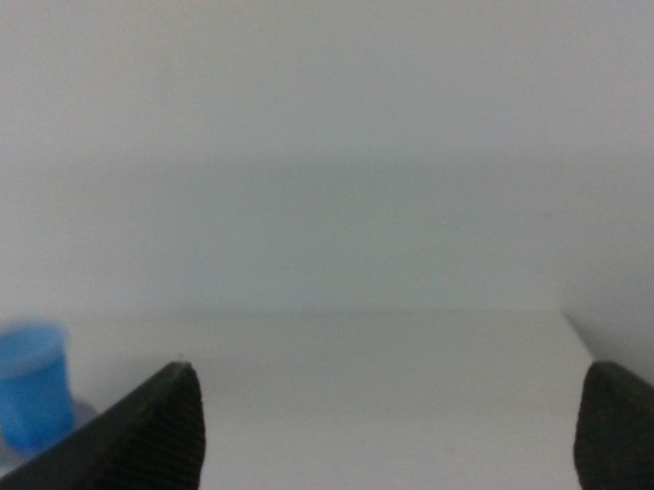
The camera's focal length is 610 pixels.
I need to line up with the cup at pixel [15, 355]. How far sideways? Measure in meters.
left: 0.268m
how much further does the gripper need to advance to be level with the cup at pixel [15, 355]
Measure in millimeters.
roughly 310mm
